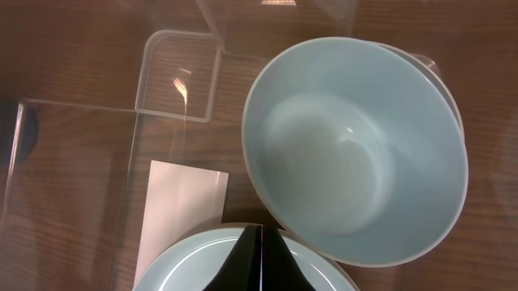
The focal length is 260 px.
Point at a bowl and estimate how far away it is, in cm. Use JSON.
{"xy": [354, 149], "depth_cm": 17.3}
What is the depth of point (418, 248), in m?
0.131
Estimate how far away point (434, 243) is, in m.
0.128
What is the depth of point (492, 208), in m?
0.191
